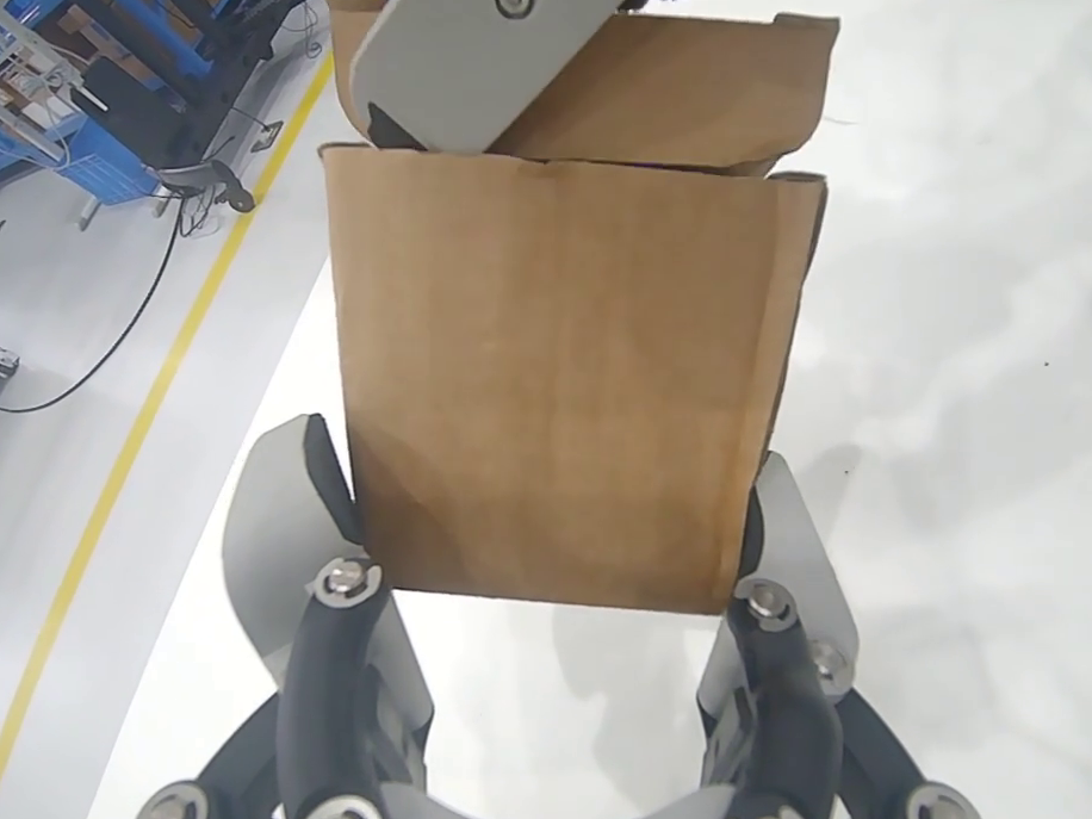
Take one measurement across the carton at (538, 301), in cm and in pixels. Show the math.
True size ≈ 8.0 cm
Edges: (336, 289), (795, 318)
Apparent size = √((795 - 336)² + (318 - 289)²) = 460 px
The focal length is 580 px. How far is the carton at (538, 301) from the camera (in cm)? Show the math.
Depth = focal length · true size / apparent size = 580 · 8.0 / 460 = 10.1 cm
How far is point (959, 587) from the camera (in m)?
0.172
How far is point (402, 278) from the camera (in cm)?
9.7
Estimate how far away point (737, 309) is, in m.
0.097
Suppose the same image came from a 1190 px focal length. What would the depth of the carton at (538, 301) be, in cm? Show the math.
Depth = focal length · true size / apparent size = 1190 · 8.0 / 460 = 20.7 cm
